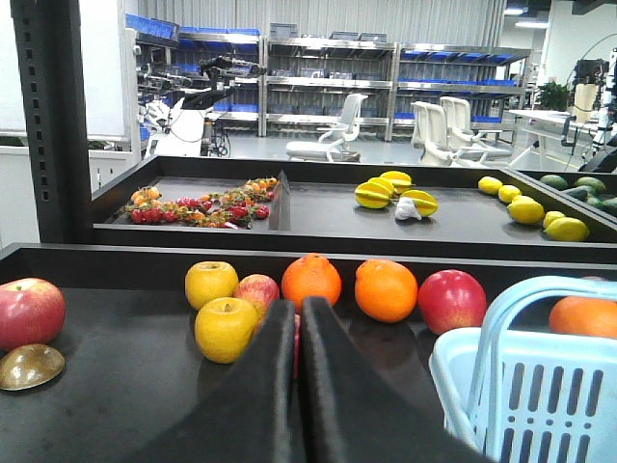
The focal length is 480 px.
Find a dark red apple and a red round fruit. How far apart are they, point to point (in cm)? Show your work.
Dark red apple: at (33, 306), depth ≈ 58.3 cm
Red round fruit: at (450, 296), depth ≈ 66.0 cm
Gap in the image plane ≈ 52.9 cm
Depth gap = 66.0 − 58.3 = 7.7 cm
Straight-line distance = √(gap in the image plane² + depth gap²) = √(52.9² + 7.7²) = 53.5 cm
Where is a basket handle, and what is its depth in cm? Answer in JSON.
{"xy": [511, 303], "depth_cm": 28.6}
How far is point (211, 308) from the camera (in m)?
0.605
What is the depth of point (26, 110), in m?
0.726
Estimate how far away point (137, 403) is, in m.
0.525
